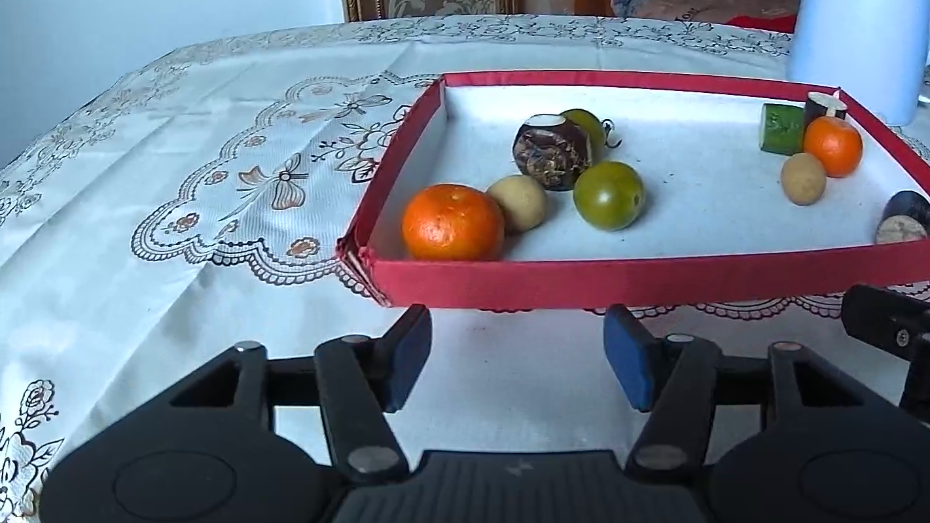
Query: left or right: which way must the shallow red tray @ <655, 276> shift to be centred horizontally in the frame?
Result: left
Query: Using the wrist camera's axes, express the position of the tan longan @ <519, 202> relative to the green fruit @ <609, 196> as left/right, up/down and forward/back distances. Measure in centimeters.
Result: 4.3 left, 0.3 down and 0.4 forward
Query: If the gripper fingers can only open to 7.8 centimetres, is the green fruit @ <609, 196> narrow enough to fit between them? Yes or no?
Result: yes
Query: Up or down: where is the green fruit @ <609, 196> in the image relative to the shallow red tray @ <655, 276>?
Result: up
